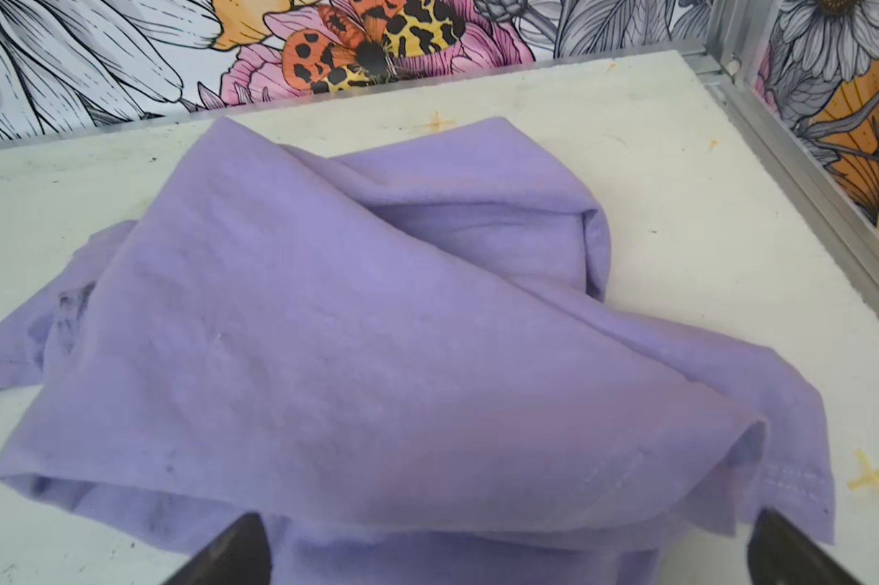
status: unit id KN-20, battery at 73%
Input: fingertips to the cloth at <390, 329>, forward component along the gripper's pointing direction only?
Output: Approx. 3.0 inches.
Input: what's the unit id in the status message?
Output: it's KN-20
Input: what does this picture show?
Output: a wrist camera view of a rumpled piece of purple fabric on a white work surface, with floral-patterned panels around it.
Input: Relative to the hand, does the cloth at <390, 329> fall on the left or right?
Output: Left, no doubt.
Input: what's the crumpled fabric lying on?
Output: it's lying on a white, slightly marked tabletop.
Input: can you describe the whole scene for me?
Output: a crumpled purple garment or cloth lies on a white surface with a few small yellowish cross marks. behind it and to the right are panels with a bold flower print, edged with metal framing. two dark, blurry gripper tips poke in at the bottom.
